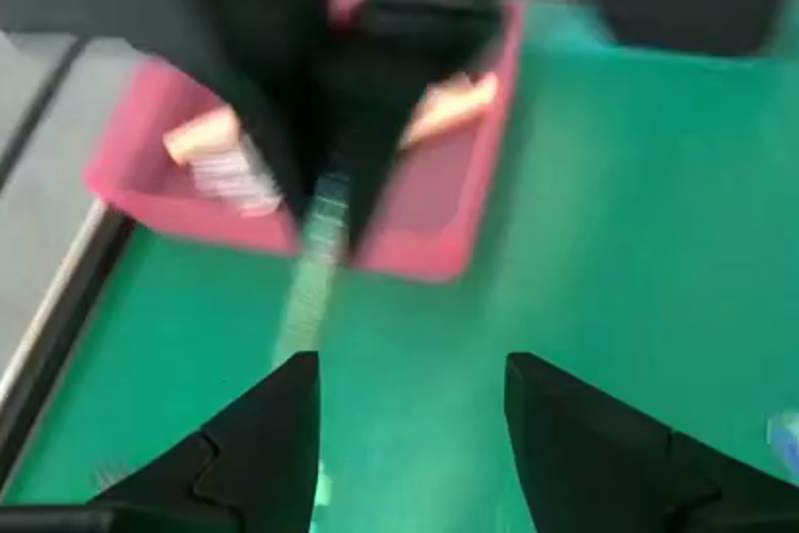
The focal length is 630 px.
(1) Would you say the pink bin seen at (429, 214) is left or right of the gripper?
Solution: right
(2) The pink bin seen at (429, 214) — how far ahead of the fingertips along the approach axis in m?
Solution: 0.288 metres
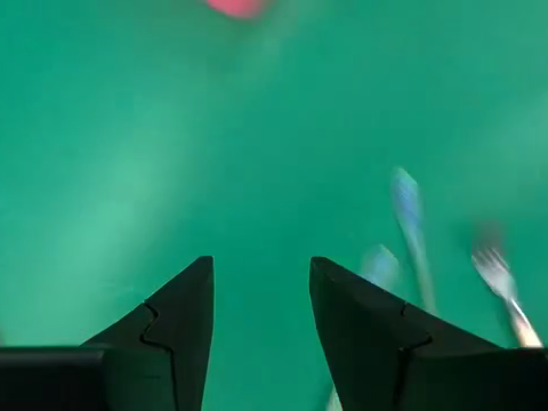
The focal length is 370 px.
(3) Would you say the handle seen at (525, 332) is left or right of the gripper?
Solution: right
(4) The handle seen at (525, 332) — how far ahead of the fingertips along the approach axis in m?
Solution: 0.143 metres
